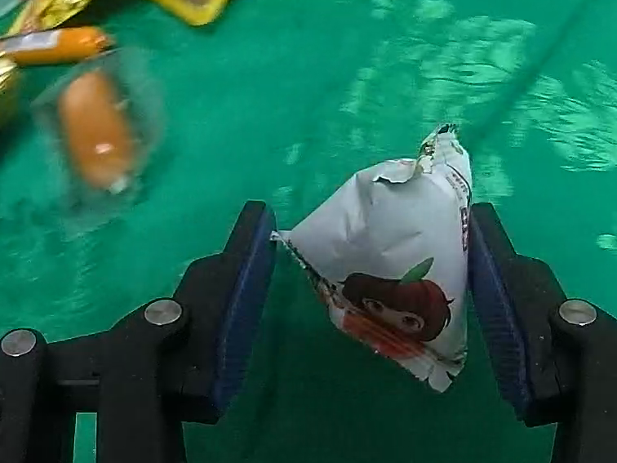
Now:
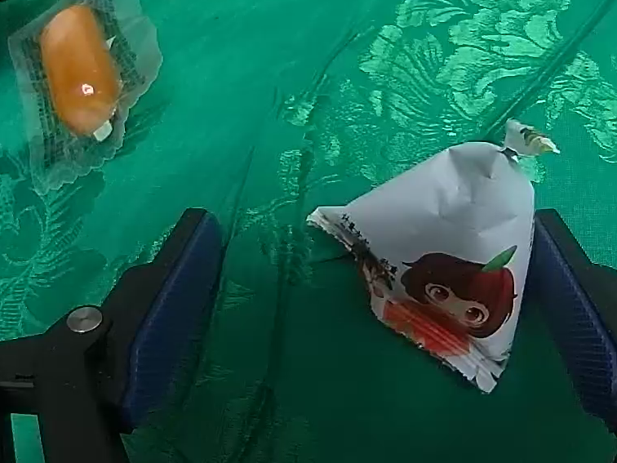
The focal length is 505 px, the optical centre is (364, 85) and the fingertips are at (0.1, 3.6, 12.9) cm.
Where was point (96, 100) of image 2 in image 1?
[113, 156]
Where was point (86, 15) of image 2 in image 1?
[100, 79]
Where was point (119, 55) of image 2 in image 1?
[131, 115]
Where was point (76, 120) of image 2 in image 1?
[96, 175]
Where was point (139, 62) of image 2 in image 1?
[149, 121]
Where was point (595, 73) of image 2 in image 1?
[558, 90]
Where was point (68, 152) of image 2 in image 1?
[92, 203]
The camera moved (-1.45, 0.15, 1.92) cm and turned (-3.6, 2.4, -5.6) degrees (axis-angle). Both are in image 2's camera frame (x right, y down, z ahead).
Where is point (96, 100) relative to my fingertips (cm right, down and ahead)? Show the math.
Match in image 1: (113, 156)
Lens distortion: noticeable, but triangulation still works here
With the camera's turn undone = (113, 156) rotated by (3.6, -2.4, 5.6) degrees = (83, 99)
Shift in x = 83 − 96 = -13 px
Pixels from centre = 83 − 364 = -281 px
Depth = (focal length × move right − pixels from centre × move ahead) ÷ shift = (505 × (-1.45) − (-281) × 1.92) ÷ (-13) = (-732.25 − (-539.52)) ÷ (-13) = -192.73 ÷ (-13) = 14.8 cm
Right of the camera ≈ -8.7 cm
Down from the camera ≈ 0.5 cm
Offset = (right, down, depth) − fingertips = (-8.7, 0.5, 14.8) − (0.1, 3.6, 12.9) = (-8.8, -3.1, 1.9) cm
Between the fingers? no
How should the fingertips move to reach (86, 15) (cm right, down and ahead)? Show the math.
Match in image 1: (100, 79)
Lens distortion: too large to triangulate
Depth by eye ≈ 16.1 cm
Right of the camera ≈ -10.0 cm
Down from the camera ≈ -2.5 cm
Offset = (right, down, depth) − fingertips = (-10.0, -2.5, 16.1) − (0.1, 3.6, 12.9) = (-10.1, -6.1, 3.2) cm
Between the fingers? no
